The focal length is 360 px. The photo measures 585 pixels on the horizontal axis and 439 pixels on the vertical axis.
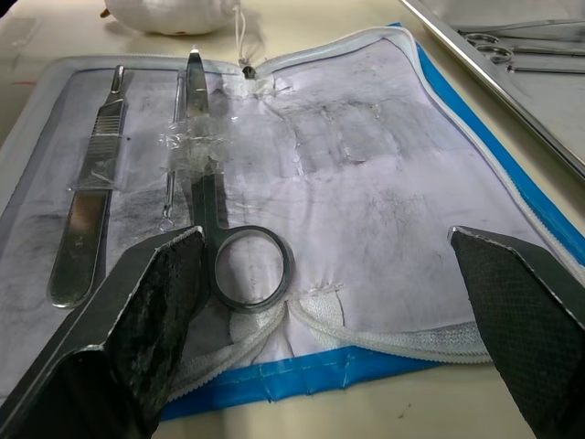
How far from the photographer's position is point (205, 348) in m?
0.085

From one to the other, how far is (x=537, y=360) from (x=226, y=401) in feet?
0.202

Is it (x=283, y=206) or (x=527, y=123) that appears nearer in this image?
(x=283, y=206)

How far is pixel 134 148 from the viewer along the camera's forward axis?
126 mm

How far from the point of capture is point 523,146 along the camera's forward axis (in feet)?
0.440

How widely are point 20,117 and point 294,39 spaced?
136 mm

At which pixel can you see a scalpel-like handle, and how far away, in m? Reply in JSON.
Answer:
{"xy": [82, 220], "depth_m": 0.104}

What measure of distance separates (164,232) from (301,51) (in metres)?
0.120

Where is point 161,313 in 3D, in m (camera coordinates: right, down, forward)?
(-0.026, 0.020, 0.073)

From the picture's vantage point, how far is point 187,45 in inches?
7.85

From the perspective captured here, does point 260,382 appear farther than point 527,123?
No

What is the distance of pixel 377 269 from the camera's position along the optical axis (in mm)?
98

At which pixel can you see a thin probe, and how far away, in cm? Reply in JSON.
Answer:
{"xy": [173, 155], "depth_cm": 12.3}

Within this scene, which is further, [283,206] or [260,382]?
[283,206]

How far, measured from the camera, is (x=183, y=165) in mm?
120

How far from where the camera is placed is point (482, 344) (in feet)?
0.279

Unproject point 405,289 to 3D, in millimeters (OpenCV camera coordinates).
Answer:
(30, 19, 94)

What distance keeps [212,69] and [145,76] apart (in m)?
0.030

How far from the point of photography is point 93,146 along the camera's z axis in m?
0.125
